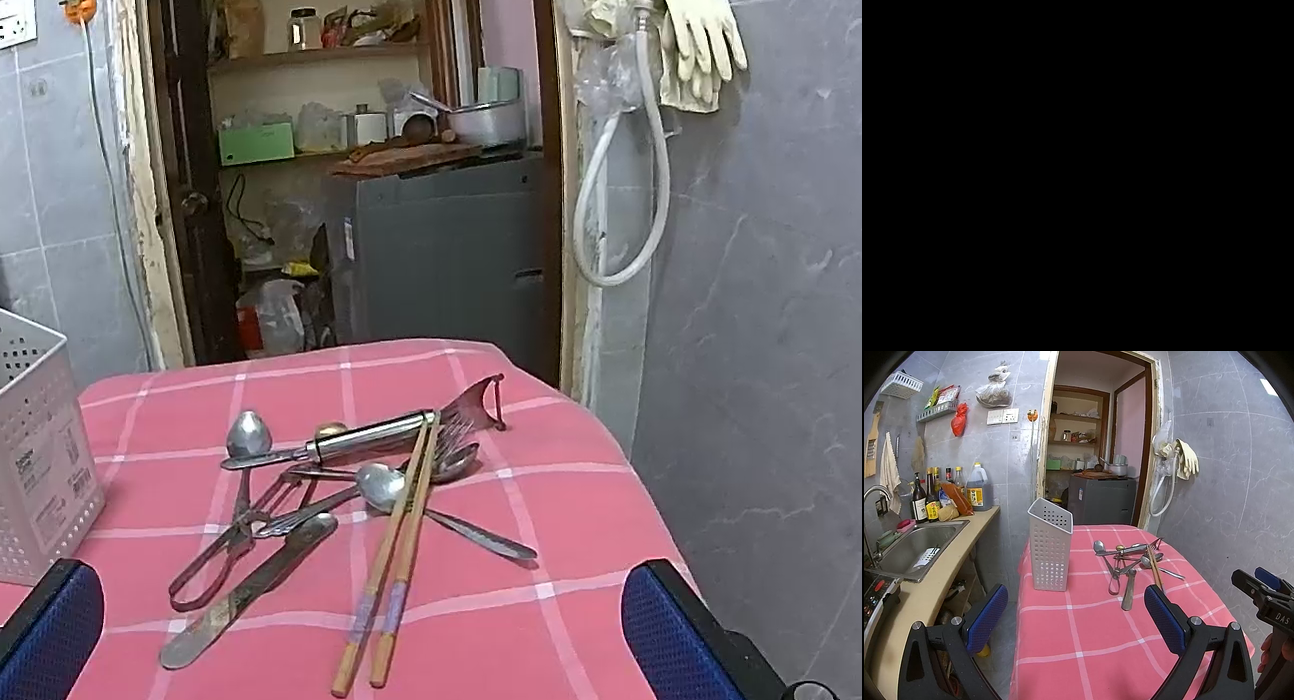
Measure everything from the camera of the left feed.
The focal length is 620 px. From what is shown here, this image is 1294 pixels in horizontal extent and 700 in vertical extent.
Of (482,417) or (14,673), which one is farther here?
(482,417)

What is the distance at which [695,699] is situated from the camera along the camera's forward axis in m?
0.08

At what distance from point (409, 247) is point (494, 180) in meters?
0.24

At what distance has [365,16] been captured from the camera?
1.98 m

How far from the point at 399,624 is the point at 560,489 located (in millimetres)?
148

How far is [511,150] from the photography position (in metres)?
1.39

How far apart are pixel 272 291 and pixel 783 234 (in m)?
1.53

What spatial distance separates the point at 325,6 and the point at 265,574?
216.4 centimetres

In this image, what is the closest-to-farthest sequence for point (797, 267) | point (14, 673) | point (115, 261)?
point (14, 673), point (797, 267), point (115, 261)

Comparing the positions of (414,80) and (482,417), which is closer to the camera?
(482,417)

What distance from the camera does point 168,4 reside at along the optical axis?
54.61 inches

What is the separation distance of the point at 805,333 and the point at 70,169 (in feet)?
3.47

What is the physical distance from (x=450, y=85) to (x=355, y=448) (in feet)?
6.03

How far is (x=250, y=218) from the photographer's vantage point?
2.08m

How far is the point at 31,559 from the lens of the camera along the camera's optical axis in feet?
1.03

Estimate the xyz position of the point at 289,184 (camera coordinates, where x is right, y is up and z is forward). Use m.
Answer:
(-0.480, 0.582, 2.050)

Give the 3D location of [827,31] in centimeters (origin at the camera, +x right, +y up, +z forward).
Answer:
(45.9, 36.2, 52.0)

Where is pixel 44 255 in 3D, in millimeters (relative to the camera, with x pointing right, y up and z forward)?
(-607, 161, 832)

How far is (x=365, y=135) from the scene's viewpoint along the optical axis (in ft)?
6.66

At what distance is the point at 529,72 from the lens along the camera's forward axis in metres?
1.50

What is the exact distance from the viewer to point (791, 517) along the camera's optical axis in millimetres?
703

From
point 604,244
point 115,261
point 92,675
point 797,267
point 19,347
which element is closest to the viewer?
point 92,675

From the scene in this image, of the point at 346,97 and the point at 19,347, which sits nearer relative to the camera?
the point at 19,347
